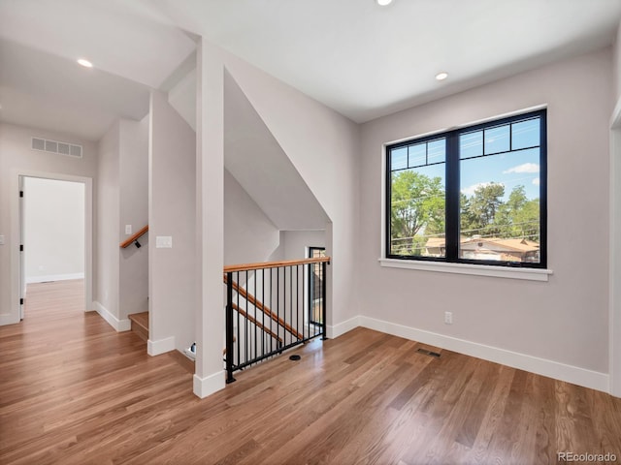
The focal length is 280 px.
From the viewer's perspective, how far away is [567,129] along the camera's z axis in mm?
2367

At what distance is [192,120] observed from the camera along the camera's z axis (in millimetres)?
3000

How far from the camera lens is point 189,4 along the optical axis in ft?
6.06

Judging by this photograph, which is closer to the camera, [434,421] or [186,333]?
[434,421]

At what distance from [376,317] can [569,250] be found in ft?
6.75

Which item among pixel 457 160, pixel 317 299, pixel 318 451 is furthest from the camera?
pixel 317 299

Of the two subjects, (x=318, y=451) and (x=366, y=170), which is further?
(x=366, y=170)

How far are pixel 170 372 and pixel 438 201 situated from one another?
10.6ft

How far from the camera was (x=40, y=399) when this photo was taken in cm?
207

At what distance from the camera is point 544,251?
249 cm

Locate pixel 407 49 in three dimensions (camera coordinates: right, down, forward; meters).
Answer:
(0.78, -1.49, 2.27)

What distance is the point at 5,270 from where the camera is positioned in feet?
12.3

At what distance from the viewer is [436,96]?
119 inches

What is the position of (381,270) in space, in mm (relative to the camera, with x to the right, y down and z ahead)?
(916, 492, 3586)

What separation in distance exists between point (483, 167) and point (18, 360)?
4.95 metres

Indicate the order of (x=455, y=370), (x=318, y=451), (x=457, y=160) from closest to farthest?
1. (x=318, y=451)
2. (x=455, y=370)
3. (x=457, y=160)

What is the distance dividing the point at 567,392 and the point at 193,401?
289 centimetres

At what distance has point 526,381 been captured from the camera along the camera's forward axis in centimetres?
238

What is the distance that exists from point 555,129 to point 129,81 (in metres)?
3.97

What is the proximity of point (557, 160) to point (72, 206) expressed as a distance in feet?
33.1

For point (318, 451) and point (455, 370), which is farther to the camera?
point (455, 370)

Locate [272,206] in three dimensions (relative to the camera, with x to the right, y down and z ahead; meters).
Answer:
(-0.55, -0.37, 4.02)

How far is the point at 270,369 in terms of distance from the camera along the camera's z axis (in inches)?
101
